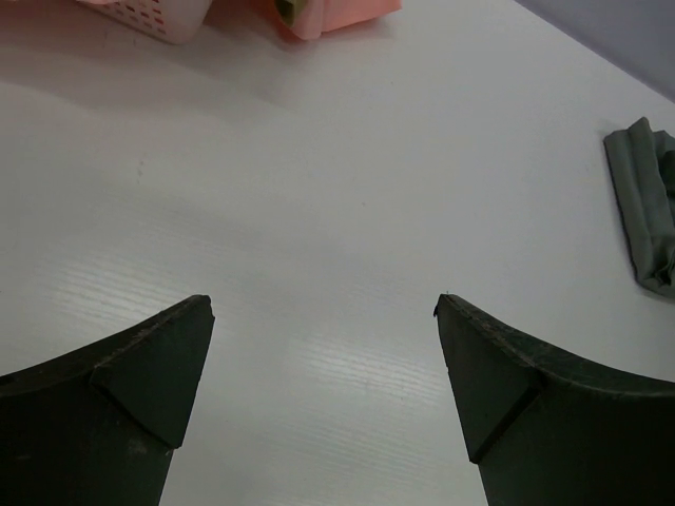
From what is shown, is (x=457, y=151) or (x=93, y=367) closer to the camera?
(x=93, y=367)

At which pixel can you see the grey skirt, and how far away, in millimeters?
(647, 201), 478 millimeters

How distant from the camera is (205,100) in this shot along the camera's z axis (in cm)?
34.0

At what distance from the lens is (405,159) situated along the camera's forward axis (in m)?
0.40

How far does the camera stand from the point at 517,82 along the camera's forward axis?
484 millimetres

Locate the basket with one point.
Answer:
[158, 13]

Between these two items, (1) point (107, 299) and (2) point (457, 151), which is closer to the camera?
(1) point (107, 299)

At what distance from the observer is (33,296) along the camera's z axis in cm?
26.4

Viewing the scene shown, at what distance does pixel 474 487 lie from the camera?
0.34 meters

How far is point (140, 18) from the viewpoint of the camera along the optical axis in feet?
1.01

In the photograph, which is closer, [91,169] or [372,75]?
[91,169]

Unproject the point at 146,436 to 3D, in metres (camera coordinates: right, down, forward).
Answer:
(-0.047, 0.043, 0.100)

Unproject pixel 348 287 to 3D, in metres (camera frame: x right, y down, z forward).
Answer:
(0.007, 0.023, 0.343)

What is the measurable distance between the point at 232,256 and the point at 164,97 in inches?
5.56

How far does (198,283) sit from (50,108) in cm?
16.6

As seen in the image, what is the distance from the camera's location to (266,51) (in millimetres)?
373

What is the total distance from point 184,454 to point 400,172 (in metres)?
0.29

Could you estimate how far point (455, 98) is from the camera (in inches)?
17.37

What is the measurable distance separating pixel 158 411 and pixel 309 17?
34.4cm
